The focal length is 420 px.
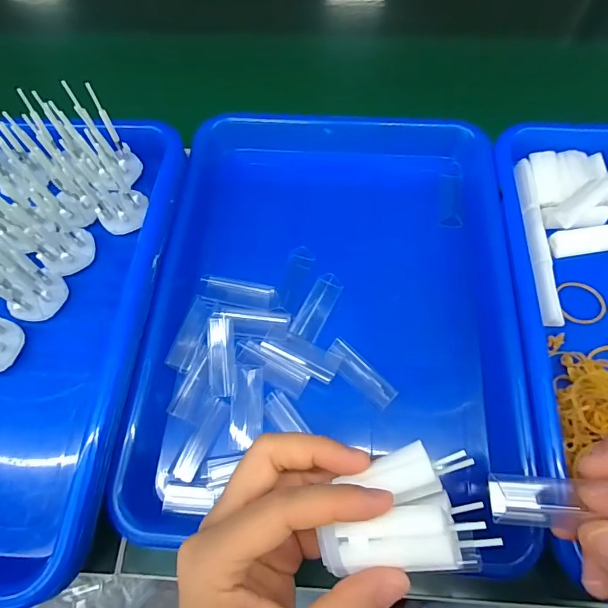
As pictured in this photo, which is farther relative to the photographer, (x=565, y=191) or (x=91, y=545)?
(x=565, y=191)

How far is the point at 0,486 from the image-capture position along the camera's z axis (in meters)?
0.25

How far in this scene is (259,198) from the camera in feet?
1.19

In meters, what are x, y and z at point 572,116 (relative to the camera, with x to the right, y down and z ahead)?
(0.736, -0.513, 1.151)

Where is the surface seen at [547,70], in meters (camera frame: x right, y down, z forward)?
(0.643, -0.618, 1.110)

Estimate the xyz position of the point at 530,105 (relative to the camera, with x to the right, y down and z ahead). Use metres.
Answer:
(0.620, -0.544, 1.153)

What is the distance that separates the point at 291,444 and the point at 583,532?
0.12m

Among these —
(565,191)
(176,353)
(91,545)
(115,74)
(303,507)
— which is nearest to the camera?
(303,507)

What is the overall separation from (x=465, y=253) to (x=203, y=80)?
479 millimetres

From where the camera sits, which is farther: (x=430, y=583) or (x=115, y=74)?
(x=115, y=74)

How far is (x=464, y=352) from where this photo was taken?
0.974 ft

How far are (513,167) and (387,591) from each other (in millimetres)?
306

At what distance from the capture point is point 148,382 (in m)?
0.28

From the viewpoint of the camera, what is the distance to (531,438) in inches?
9.76

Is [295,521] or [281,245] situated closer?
[295,521]

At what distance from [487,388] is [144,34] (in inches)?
22.98

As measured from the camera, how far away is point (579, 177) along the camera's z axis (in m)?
0.33

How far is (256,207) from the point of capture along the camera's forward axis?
0.36m

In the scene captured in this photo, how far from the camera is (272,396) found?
0.931 feet

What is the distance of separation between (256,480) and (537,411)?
0.573 feet

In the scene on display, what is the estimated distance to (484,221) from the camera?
32.1 centimetres

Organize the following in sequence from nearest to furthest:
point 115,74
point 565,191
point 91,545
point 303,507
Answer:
point 303,507 → point 91,545 → point 565,191 → point 115,74

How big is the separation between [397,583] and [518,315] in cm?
18.7
